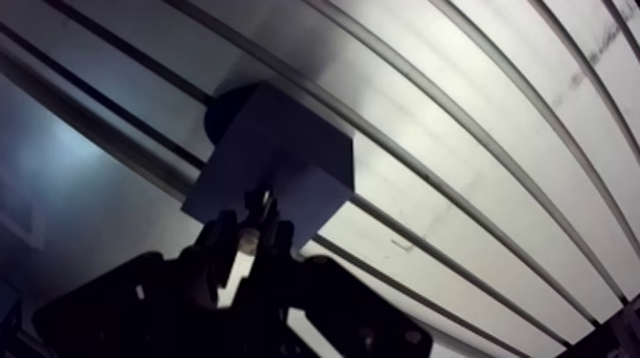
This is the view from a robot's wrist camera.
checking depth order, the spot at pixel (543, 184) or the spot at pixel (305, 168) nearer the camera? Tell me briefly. The spot at pixel (305, 168), it seems.
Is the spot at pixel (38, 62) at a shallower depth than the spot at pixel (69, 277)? yes
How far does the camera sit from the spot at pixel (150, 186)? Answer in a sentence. The depth is 0.272 m.
